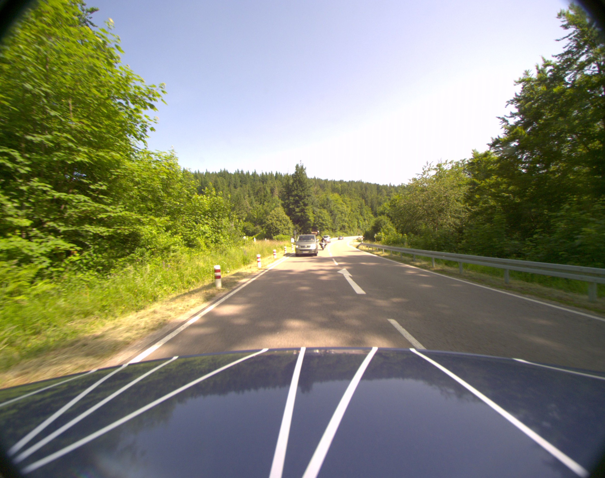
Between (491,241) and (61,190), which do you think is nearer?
(61,190)

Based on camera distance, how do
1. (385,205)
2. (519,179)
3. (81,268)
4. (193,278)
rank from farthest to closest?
1. (385,205)
2. (519,179)
3. (193,278)
4. (81,268)

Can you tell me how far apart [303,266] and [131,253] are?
810cm

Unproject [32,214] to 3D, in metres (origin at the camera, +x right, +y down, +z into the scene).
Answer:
(-6.12, -0.60, 4.79)

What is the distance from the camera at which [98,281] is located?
5723mm

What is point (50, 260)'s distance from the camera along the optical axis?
4656 millimetres

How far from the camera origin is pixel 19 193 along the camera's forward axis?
454cm

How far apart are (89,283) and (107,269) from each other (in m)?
0.67

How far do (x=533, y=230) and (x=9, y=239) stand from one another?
96.9 feet

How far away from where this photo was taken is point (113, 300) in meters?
5.22

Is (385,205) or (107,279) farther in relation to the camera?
(385,205)

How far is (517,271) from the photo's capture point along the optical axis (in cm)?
618

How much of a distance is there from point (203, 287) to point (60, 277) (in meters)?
4.14

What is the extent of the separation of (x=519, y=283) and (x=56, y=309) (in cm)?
1349

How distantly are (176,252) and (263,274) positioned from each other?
394cm

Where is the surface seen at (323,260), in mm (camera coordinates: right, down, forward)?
(1412, 1401, 15441)

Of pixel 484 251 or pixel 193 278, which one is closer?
pixel 193 278

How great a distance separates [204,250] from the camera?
40.6 feet

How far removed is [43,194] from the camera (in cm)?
540

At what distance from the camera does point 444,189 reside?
32.7 m

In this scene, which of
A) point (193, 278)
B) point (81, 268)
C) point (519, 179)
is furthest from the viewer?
point (519, 179)

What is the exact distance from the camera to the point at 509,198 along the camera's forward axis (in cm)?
1888

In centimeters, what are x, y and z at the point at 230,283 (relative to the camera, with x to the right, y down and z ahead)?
(-274, 159, 799)
